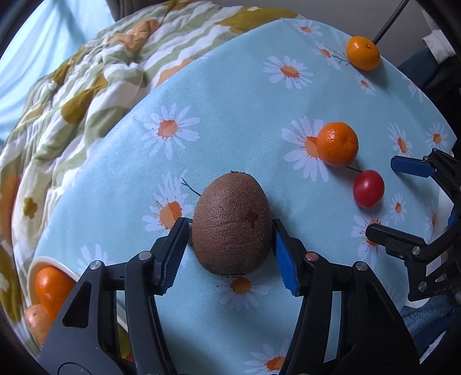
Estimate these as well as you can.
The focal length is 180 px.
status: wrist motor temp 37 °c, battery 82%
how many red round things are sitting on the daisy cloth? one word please one
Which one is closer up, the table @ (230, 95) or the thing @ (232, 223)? The thing @ (232, 223).
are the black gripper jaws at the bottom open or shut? open
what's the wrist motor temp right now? the wrist motor is at 37 °c.
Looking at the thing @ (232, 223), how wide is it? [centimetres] 4.6 centimeters.
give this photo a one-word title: fruit
